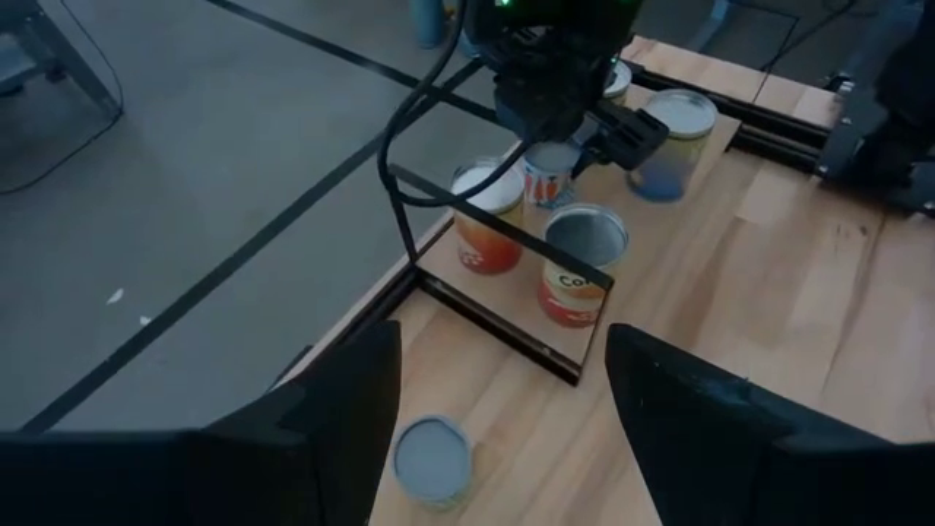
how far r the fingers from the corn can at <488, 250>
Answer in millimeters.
Roughly 346 millimeters.
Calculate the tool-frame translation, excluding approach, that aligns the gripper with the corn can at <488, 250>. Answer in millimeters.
6 millimeters right, 84 millimeters down.
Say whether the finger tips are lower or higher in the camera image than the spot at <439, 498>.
Higher.
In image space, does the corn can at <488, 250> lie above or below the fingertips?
Above.
